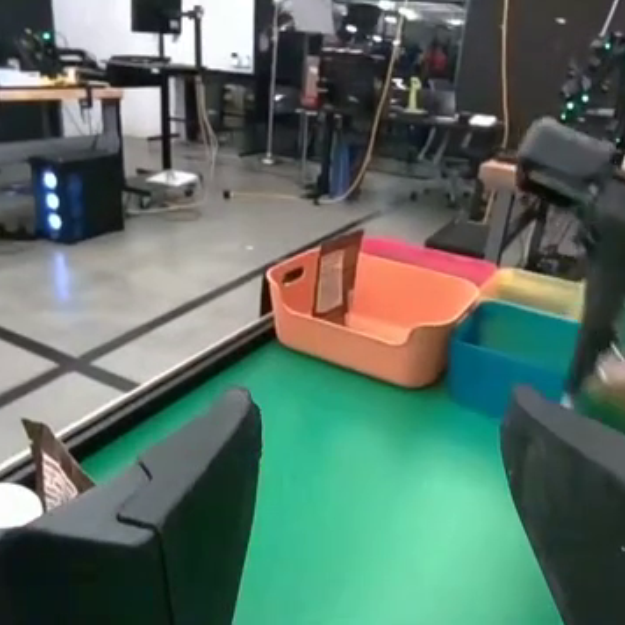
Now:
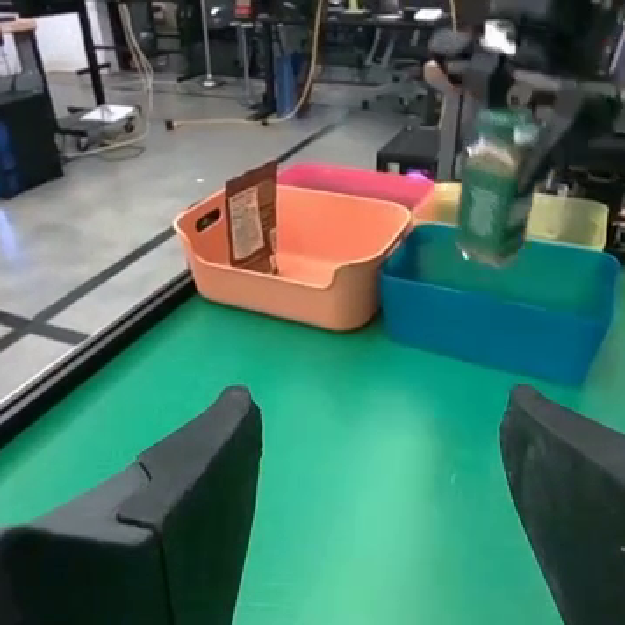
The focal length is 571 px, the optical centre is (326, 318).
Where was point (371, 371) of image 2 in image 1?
[434, 425]
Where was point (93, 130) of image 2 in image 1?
[157, 191]
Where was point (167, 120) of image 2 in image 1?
[225, 190]
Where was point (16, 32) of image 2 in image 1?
[104, 99]
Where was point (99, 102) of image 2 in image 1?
[165, 167]
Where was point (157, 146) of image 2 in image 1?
[212, 212]
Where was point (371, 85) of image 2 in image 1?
[419, 178]
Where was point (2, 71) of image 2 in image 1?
[85, 130]
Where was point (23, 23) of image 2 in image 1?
[112, 92]
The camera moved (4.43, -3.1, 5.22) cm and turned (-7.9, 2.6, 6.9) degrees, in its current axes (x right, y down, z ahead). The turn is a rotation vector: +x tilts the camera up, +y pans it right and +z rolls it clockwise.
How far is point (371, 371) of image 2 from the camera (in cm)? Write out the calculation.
In image 1: (434, 425)
Lens distortion: small
Without the rotation = (434, 425) rotated by (7.9, -2.6, -6.9) degrees = (413, 333)
Shift in x = 413 - 371 = 42 px
Pixels from centre = 413 - 326 = 87 px
Depth = (focal length * move right - pixels from centre * move ahead) / shift = (571 * 4.43 - 87 * 5.22) / 42 = (2529.53 - 454.14) / 42 = 2075.39 / 42 = 49.4 cm
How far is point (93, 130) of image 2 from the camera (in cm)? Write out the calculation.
In image 1: (157, 191)
Lens distortion: small
Without the rotation = (157, 191) rotated by (7.9, -2.6, -6.9) degrees = (101, 127)
Shift in x = 101 - 93 = 8 px, too small to triangulate
Estimated depth: about 417.2 cm
